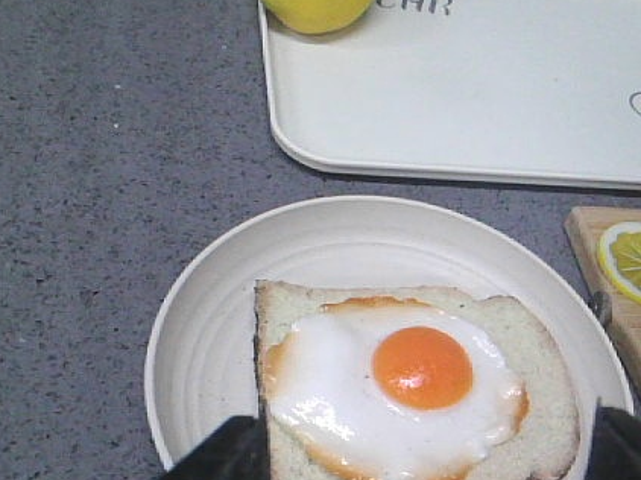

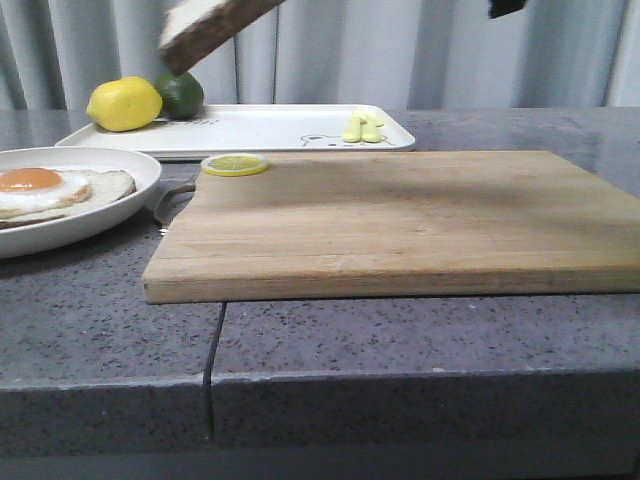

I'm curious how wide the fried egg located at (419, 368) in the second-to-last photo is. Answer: It's about 88 millimetres across.
